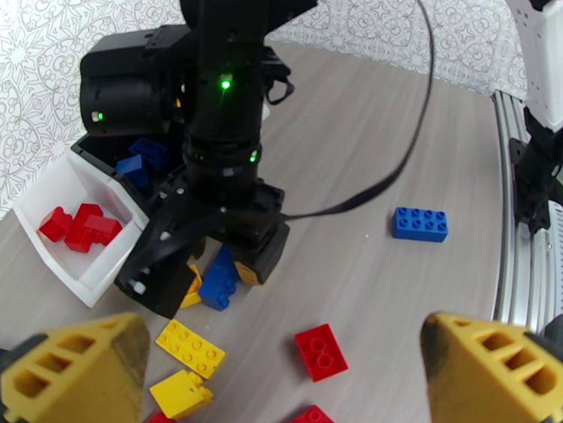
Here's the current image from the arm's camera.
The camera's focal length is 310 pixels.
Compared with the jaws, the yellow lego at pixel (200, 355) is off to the left.
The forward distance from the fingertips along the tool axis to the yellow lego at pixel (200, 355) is 3.5 inches.
